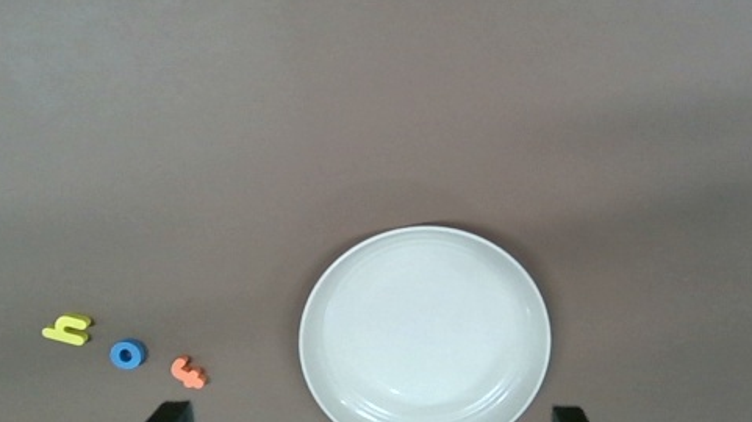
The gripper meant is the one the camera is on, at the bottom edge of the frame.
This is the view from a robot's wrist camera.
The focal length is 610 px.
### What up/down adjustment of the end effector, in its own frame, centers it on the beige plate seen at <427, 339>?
0.094 meters down

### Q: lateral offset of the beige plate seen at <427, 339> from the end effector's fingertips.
0.022 meters to the right

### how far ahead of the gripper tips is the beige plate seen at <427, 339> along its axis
approx. 0.326 meters

